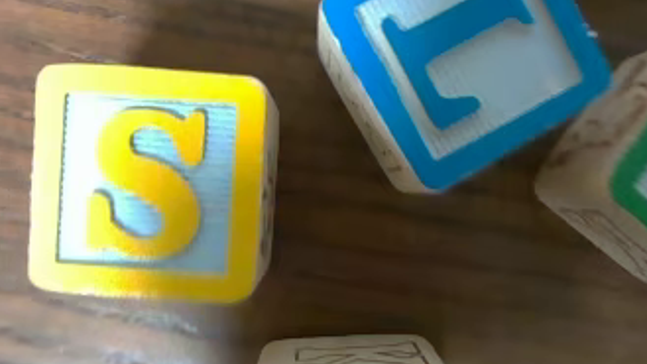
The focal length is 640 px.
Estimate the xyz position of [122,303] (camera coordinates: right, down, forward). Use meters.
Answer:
(-0.036, 0.022, 0.113)

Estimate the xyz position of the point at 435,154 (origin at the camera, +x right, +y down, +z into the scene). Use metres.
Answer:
(0.015, -0.004, 0.085)

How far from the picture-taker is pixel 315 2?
0.377ft

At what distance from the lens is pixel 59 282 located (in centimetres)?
8.4

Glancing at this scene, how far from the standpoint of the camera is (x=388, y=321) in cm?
11.4

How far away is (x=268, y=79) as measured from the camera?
0.376ft

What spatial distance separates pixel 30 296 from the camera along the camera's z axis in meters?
0.113

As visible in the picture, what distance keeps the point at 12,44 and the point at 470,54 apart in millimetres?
80

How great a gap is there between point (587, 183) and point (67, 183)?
2.82 inches

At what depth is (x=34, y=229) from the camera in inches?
3.30

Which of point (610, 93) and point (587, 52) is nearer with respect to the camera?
point (587, 52)

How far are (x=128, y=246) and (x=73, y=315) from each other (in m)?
0.038

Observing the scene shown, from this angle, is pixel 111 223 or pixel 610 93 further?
pixel 610 93

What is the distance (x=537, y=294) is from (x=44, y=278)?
0.082 m

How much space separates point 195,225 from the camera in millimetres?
84

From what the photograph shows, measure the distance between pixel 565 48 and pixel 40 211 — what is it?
72 mm

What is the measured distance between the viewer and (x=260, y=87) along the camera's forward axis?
8.5 cm

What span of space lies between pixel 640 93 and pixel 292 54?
0.188ft

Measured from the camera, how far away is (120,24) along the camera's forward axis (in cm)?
11.4

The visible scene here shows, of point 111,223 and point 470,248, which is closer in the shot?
point 111,223

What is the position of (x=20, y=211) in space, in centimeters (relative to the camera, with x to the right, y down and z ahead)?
(-5.3, 0.5, 11.4)
